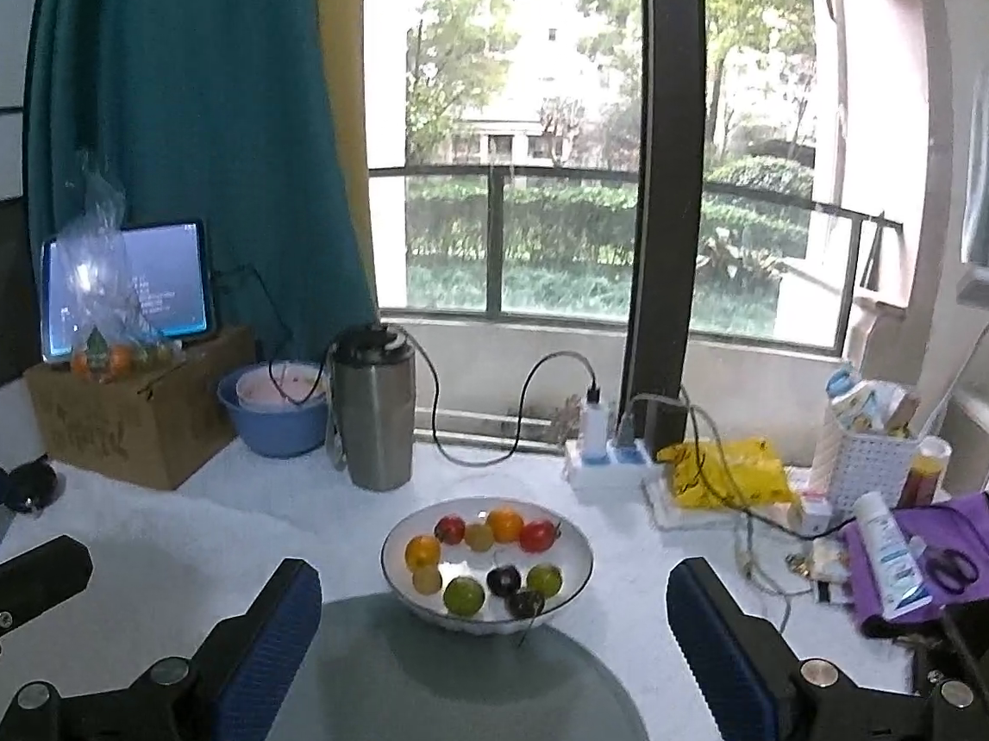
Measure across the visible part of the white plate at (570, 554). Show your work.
Actual size ≈ 17.5 cm
Edge pixels: (382, 566), (592, 566)
Apparent size = 592 − 382 = 210 px
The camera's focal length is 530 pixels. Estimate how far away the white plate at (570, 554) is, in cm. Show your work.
Distance from the camera = focal length × actual size / apparent size = 530 × 17.5 / 210 = 44.2 cm
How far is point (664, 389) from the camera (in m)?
0.654
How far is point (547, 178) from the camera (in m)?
1.900
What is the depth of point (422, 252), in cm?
211.9
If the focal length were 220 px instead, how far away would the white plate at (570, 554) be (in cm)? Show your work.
Distance from the camera = focal length × actual size / apparent size = 220 × 17.5 / 210 = 18.3 cm
